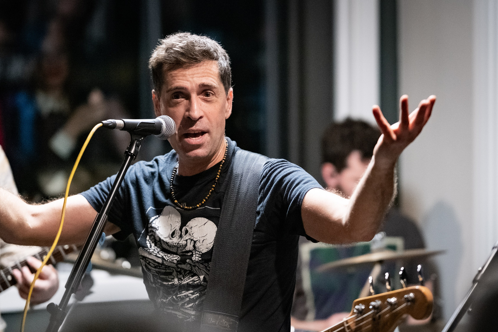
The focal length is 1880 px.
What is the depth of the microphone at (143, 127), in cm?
381.5
